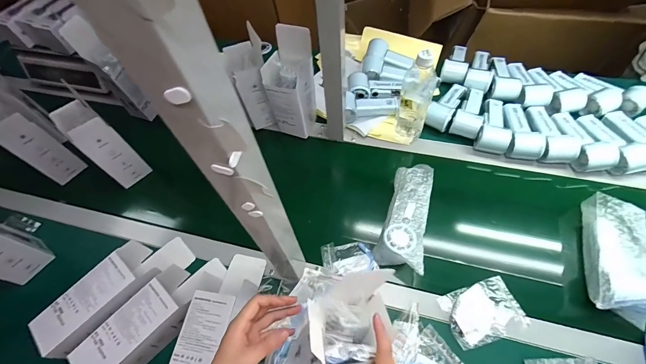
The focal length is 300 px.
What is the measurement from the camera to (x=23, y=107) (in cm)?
59.7

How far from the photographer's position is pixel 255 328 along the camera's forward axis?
384mm

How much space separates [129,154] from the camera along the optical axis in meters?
0.662

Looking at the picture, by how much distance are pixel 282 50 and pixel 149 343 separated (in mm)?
564

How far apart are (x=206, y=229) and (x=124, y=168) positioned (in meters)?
0.342

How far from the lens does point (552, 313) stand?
1.912ft

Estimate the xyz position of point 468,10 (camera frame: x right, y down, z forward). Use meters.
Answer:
(0.539, -0.636, 1.118)

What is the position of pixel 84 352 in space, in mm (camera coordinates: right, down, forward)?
(-367, 263, 463)

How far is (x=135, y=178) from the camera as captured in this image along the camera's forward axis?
0.703 m

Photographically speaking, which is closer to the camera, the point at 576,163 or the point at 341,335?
the point at 341,335

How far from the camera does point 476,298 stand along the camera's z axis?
524 mm

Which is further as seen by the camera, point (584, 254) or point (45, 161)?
point (45, 161)

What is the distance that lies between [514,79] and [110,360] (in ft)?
3.159

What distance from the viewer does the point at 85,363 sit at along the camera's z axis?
0.454m

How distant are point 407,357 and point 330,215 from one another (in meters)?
0.555

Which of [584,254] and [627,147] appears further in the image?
[627,147]

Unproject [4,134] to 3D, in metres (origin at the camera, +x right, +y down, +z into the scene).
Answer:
(-0.619, -0.092, 0.586)

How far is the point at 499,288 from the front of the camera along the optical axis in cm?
53.4

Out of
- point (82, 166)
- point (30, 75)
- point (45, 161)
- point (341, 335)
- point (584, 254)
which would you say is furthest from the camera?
point (30, 75)

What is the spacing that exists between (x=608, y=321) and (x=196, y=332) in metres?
0.683

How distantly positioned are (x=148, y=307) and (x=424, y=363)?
45.3 centimetres

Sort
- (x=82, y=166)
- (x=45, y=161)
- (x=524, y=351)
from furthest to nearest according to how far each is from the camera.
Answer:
(x=82, y=166) → (x=45, y=161) → (x=524, y=351)

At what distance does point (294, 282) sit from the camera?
1.784 feet
